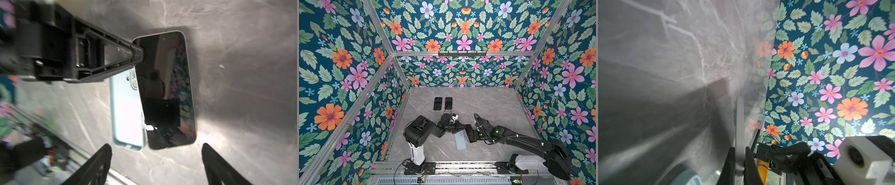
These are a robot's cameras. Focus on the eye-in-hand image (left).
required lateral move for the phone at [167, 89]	Right.
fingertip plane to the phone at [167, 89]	6.5 centimeters.
